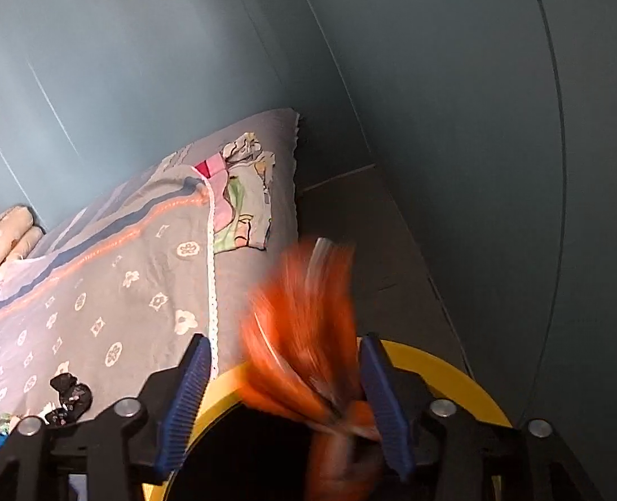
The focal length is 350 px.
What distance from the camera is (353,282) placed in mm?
1109

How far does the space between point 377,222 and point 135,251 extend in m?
0.892

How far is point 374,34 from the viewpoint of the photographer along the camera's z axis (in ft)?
1.767

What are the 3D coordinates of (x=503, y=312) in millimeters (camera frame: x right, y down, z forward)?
(255, 80, 396)

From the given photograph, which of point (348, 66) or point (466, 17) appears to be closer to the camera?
point (466, 17)

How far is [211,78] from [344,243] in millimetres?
997

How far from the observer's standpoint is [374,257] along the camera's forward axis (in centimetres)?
115.0

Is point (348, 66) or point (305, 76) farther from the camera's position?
point (305, 76)

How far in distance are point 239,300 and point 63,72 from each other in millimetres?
1781

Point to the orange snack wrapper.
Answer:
[312,337]

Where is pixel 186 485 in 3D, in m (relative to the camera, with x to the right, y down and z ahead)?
(-0.096, 0.192, 0.222)

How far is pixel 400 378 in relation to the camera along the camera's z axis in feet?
0.291

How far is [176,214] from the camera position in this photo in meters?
0.707

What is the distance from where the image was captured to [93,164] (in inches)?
64.98

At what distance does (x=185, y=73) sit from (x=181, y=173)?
886 millimetres

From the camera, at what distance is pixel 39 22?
3.679 ft

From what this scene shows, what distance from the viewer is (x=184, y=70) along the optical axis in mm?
1415

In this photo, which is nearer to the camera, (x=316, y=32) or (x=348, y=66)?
(x=348, y=66)
